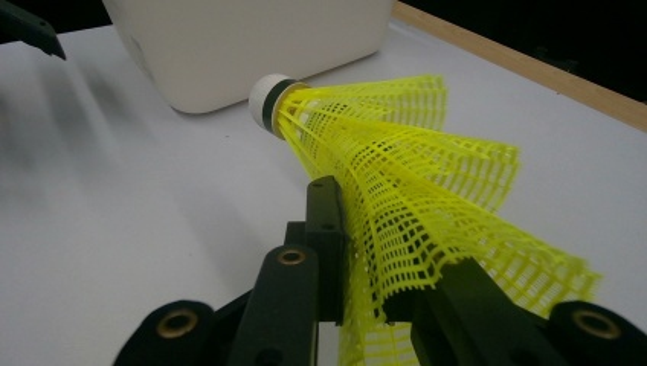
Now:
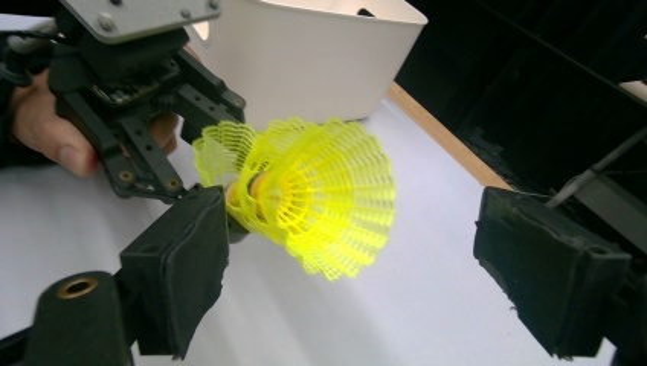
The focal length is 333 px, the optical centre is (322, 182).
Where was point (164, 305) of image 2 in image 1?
on the gripper
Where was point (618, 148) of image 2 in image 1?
out of view
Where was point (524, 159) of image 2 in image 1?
[611, 64]
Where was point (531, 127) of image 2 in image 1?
[614, 21]
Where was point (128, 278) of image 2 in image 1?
on the gripper
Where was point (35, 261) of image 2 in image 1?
out of view
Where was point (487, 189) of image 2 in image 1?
on the gripper
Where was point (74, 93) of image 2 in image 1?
out of view
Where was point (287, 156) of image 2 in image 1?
moved
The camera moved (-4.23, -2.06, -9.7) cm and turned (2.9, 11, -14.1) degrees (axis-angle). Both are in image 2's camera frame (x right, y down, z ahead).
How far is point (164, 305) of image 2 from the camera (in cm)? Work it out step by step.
In image 1: it moves with the camera, so can't triangulate
Estimated depth ≈ 6.1 cm
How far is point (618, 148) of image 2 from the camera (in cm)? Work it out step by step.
In image 1: out of view, so can't triangulate
Estimated depth ≈ 129.3 cm
